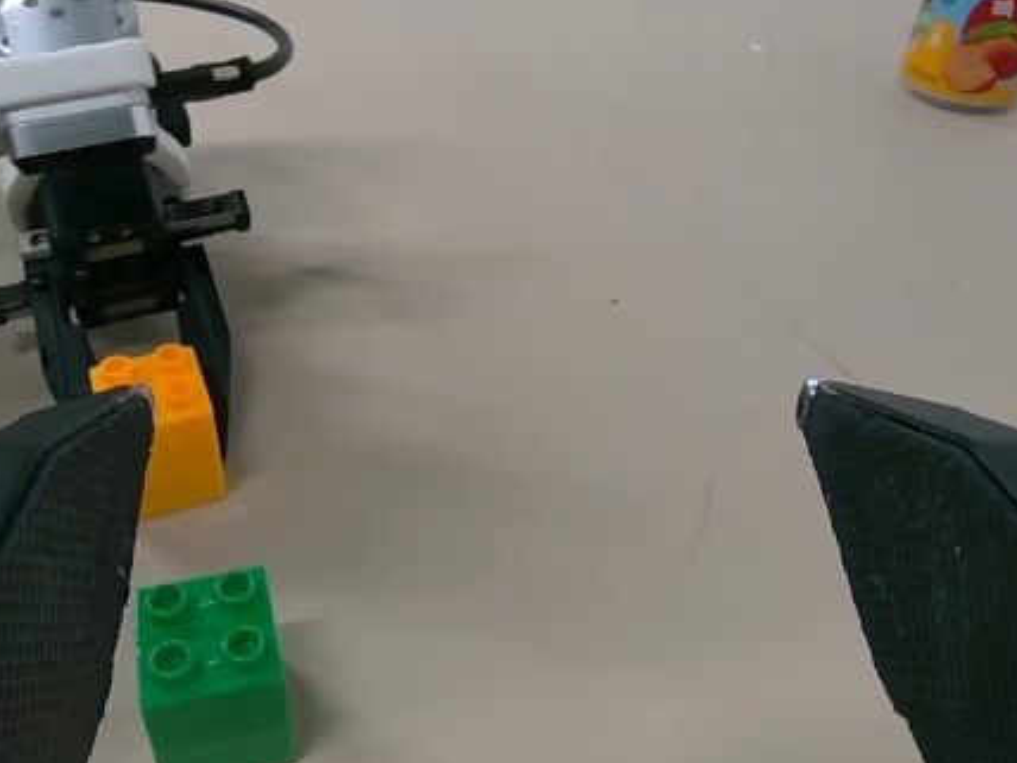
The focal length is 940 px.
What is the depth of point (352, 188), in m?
0.43
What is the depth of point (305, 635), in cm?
24.5
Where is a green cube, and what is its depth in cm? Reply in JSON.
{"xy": [217, 711], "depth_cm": 20.2}
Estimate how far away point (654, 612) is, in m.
0.25
